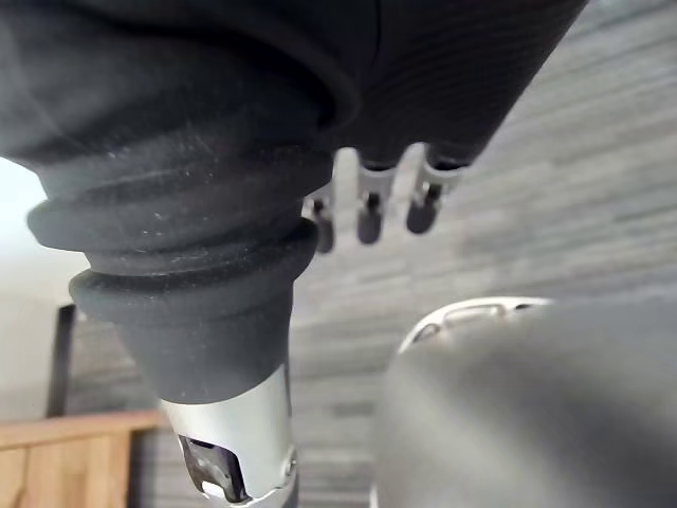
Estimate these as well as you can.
Pixel x=651, y=241 — depth? No need to be exact.
Estimated at 18 in.
Pixel x=278, y=285 — depth? No need to be exact.
Estimated at 3 in.
Pixel x=410, y=73 — depth? No need to be exact.
Estimated at 3 in.
